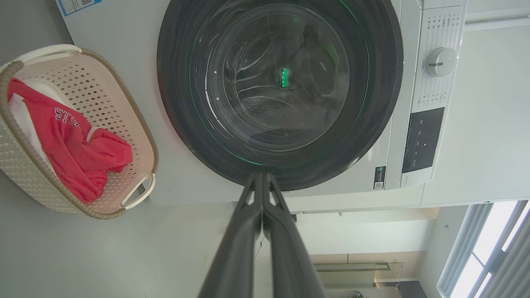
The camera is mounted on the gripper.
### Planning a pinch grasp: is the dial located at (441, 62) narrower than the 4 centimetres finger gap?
No

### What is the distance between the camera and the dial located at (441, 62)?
33.5 centimetres

